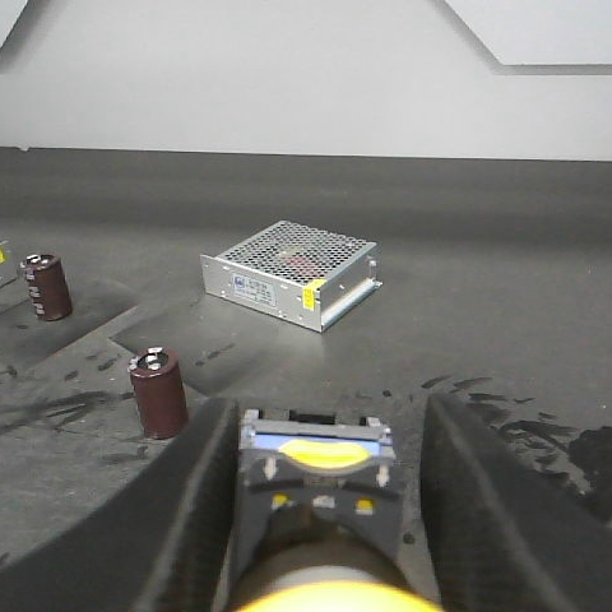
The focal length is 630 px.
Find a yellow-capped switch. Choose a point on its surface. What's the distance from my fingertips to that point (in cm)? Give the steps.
Where the fingertips would meet: pixel (331, 443), depth ~ 12.0 cm
Yellow-capped switch: pixel (316, 474), depth ~ 9.9 cm
Forward = object depth - fingertip depth = 9.9 - 12.0 = -2.1 cm
Right of the fingertips ~ -0.2 cm
Down from the fingertips ~ 0.0 cm
Straight-line distance = sqrt(forward**2 + right**2 + down**2) = sqrt((-2.1)**2 + (-0.2)**2 + 0.0**2) = 2.1 cm
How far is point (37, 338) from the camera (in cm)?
51.6
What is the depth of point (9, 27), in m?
0.911
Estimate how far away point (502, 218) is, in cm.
70.6
